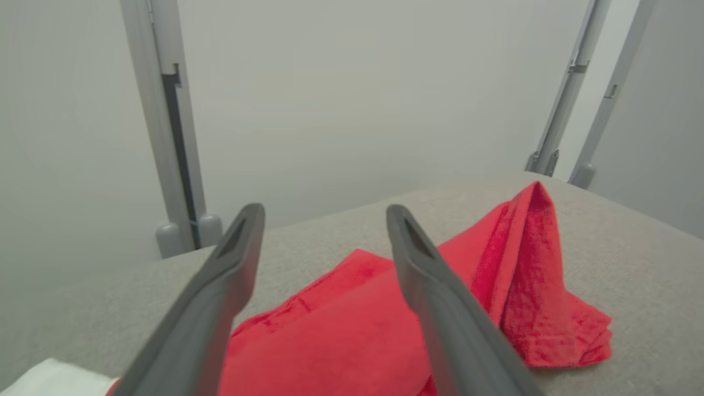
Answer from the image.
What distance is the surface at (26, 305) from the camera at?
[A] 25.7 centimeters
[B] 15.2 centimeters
[A] 25.7 centimeters
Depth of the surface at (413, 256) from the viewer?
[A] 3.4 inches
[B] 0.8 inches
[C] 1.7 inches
[A] 3.4 inches
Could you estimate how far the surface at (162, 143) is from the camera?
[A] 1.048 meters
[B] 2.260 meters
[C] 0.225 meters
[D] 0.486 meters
[D] 0.486 meters
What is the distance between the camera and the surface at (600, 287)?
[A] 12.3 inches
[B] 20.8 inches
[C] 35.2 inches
[A] 12.3 inches
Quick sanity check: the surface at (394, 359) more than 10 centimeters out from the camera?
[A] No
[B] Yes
[B] Yes
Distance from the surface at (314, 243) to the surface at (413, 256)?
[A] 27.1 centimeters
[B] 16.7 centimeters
[A] 27.1 centimeters
